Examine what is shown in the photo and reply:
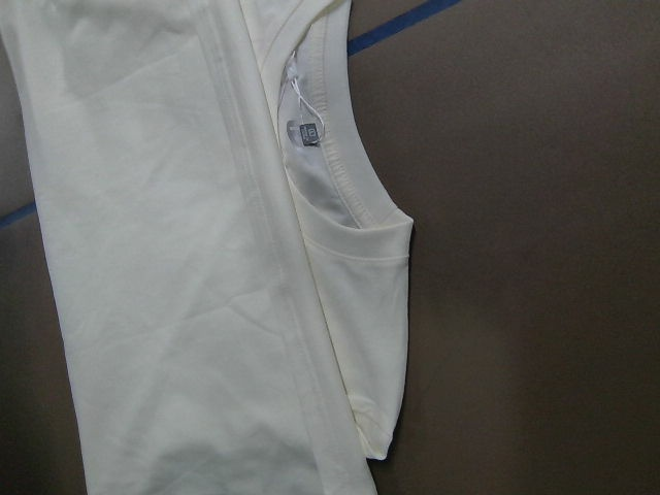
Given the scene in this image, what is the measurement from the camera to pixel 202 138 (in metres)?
0.373

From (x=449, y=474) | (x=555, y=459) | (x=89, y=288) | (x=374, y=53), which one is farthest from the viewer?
(x=89, y=288)

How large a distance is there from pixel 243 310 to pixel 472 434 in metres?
0.177

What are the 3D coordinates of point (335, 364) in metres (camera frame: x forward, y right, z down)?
(0.322, 0.003, 0.080)

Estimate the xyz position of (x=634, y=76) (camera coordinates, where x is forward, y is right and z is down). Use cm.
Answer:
(25.5, 16.3, -9.1)

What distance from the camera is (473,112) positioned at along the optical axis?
0.290 m

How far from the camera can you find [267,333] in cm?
34.5

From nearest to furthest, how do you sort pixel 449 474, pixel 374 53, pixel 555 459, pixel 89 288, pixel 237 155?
pixel 555 459
pixel 449 474
pixel 374 53
pixel 237 155
pixel 89 288

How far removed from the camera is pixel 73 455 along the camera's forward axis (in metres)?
0.439

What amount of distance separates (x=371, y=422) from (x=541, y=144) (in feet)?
0.661

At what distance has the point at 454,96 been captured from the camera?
0.295 metres

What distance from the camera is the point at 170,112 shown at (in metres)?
0.389

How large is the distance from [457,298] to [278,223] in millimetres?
132

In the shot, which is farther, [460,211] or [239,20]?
[239,20]

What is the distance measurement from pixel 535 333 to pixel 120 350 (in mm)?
329

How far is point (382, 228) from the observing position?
307 mm

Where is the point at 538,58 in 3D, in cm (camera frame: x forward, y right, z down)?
(27.6, 12.0, -10.9)

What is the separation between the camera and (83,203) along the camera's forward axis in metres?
0.431

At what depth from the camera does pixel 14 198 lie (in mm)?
478

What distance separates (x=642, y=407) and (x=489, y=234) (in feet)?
0.399

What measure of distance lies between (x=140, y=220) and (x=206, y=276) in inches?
3.27

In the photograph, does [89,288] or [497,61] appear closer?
[497,61]

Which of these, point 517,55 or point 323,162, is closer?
point 517,55
